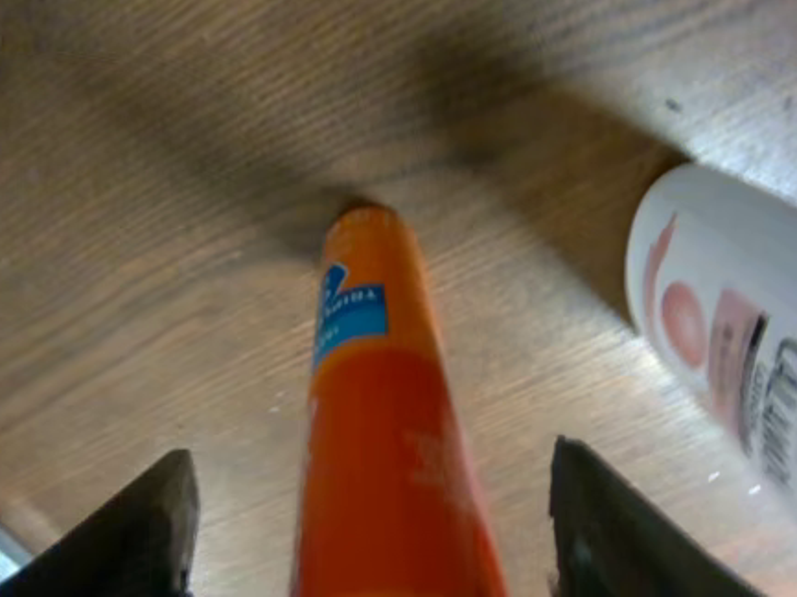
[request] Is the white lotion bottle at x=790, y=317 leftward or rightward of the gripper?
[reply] right
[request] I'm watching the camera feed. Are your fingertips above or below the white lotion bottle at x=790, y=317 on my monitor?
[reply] below
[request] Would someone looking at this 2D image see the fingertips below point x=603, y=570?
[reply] no
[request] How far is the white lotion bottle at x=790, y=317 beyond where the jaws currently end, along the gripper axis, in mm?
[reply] ~24 mm
